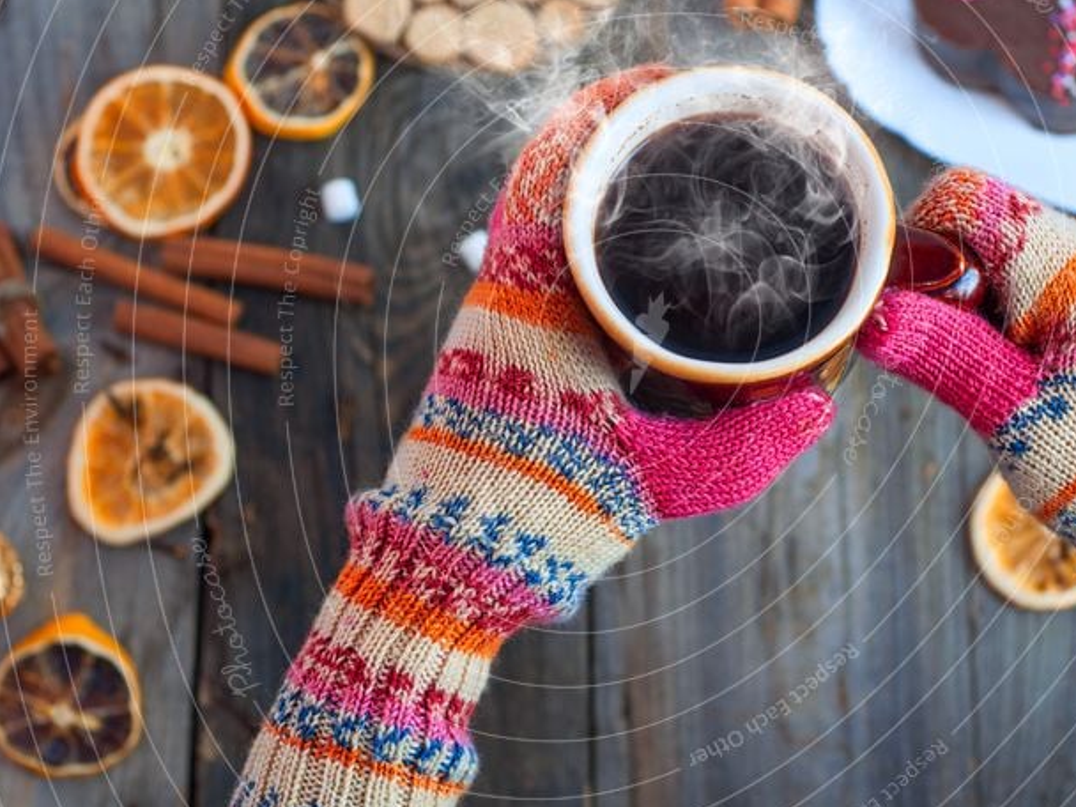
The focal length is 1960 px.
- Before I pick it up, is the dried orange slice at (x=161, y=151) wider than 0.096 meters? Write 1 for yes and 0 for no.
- 0
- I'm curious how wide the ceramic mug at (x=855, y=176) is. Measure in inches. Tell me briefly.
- The ceramic mug at (x=855, y=176) is approximately 3.6 inches in width.
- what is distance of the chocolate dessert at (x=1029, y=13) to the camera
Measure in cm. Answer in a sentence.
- From where the picture was taken, the chocolate dessert at (x=1029, y=13) is about 69.9 centimeters away.
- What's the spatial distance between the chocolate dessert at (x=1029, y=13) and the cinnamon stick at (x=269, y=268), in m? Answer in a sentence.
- The real-world distance between the chocolate dessert at (x=1029, y=13) and the cinnamon stick at (x=269, y=268) is approximately 0.285 meters.
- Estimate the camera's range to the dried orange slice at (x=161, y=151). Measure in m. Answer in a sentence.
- Looking through the camera, the dried orange slice at (x=161, y=151) is about 0.693 meters away.
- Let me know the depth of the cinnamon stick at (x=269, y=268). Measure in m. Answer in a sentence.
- The cinnamon stick at (x=269, y=268) lies at roughly 0.694 meters from the camera.
